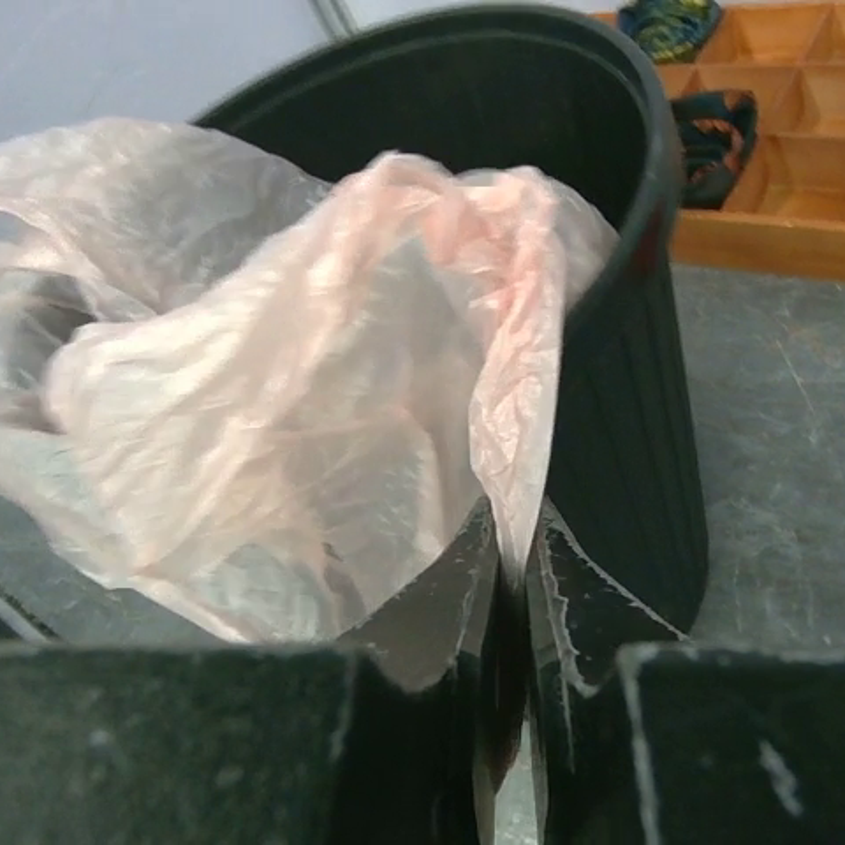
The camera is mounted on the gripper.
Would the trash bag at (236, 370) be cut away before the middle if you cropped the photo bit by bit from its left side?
yes

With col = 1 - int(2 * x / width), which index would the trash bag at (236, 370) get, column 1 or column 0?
column 1

